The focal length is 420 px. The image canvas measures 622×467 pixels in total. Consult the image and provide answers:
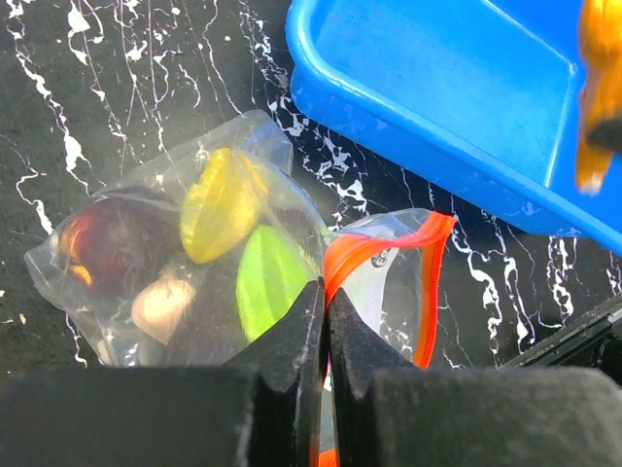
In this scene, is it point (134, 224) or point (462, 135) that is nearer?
point (134, 224)

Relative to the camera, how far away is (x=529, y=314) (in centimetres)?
47.5

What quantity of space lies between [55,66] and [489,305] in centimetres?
47.1

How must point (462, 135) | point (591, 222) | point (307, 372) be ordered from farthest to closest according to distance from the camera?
point (462, 135) → point (591, 222) → point (307, 372)

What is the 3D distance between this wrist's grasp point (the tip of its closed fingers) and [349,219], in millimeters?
268

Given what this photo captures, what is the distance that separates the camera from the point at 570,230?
0.40 m

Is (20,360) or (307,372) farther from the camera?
(20,360)

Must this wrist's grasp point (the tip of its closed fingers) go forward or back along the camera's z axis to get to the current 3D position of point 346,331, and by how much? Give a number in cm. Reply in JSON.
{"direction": "back", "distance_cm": 5.3}

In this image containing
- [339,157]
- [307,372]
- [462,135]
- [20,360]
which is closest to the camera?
[307,372]

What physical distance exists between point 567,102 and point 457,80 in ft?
0.56

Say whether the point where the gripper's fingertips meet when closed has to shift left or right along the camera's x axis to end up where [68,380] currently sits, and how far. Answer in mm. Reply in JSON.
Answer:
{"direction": "left", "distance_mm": 25}

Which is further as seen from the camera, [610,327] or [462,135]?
[610,327]

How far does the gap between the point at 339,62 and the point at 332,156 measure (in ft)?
0.32

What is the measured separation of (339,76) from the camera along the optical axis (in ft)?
0.93

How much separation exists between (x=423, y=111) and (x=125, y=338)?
36.2cm

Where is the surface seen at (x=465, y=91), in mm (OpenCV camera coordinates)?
(177, -162, 472)

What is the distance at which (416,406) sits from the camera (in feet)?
0.10

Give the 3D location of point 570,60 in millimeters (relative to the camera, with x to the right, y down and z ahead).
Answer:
(341, -226, 531)

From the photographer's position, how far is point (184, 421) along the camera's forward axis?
3.1 centimetres

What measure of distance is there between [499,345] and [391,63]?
0.33m

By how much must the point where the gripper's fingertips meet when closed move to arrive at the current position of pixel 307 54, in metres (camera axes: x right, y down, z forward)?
(-0.007, -0.138, 0.130)

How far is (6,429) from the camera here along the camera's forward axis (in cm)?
3.1

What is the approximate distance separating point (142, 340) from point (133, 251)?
7.1 centimetres

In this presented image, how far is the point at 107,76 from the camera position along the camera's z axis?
1.167 feet

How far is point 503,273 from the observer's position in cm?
46.8

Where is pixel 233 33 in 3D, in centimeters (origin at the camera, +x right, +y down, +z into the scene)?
(-7.1, -18.5, 39.3)

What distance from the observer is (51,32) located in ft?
1.13
